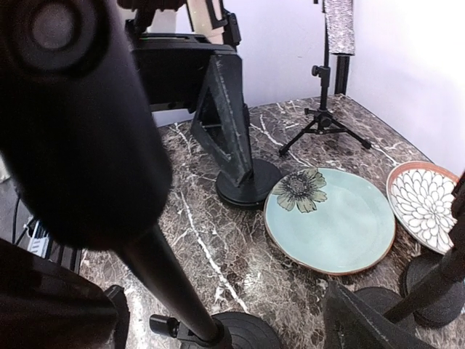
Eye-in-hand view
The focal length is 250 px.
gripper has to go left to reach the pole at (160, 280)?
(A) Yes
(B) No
(A) Yes
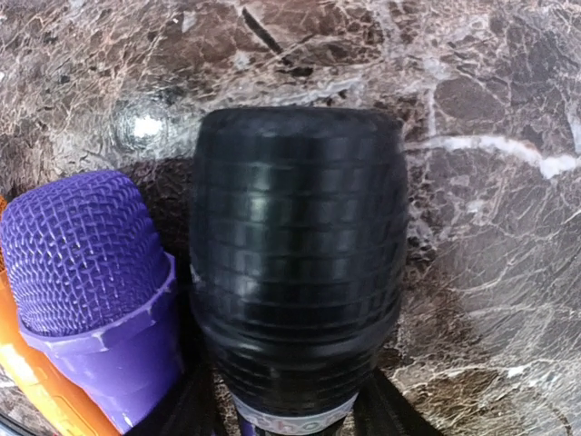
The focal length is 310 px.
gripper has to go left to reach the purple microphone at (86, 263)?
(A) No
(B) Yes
(B) Yes
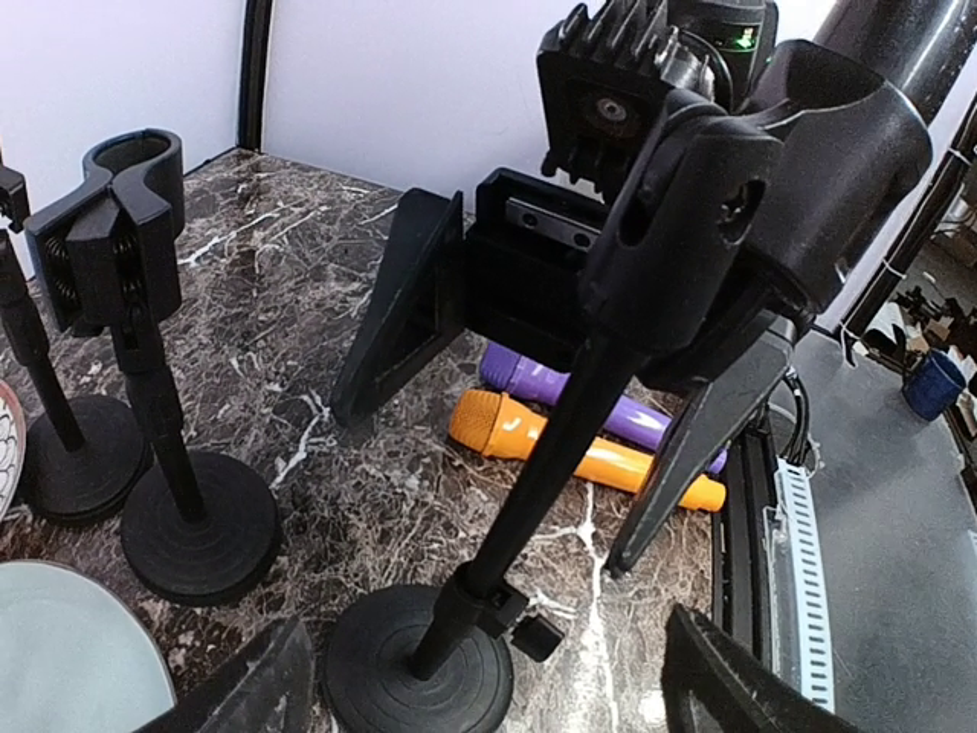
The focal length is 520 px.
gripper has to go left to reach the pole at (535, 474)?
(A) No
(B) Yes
(A) No
